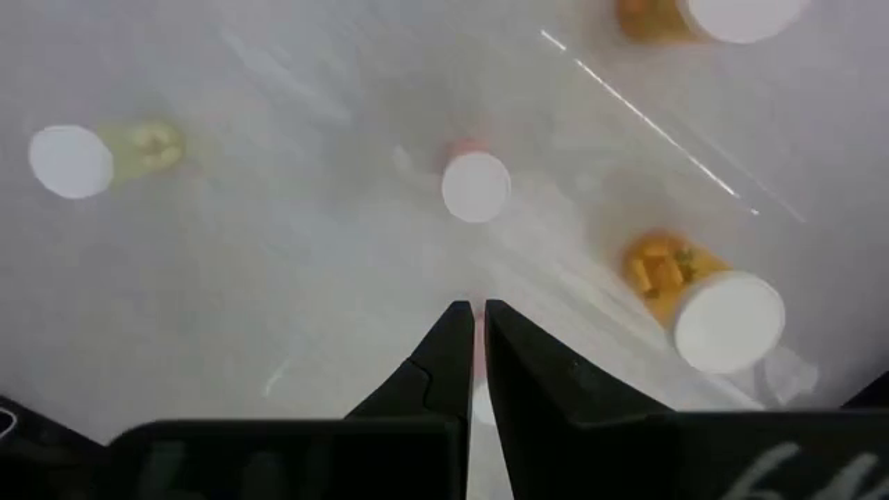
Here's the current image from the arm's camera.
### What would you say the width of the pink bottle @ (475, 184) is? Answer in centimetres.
I'd estimate 2.5 centimetres.

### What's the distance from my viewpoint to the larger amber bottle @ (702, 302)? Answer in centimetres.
Its depth is about 17.2 centimetres.

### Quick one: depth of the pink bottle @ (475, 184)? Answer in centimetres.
Approximately 16.1 centimetres.

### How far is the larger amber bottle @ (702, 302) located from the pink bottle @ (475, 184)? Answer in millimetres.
I'd say 98 millimetres.

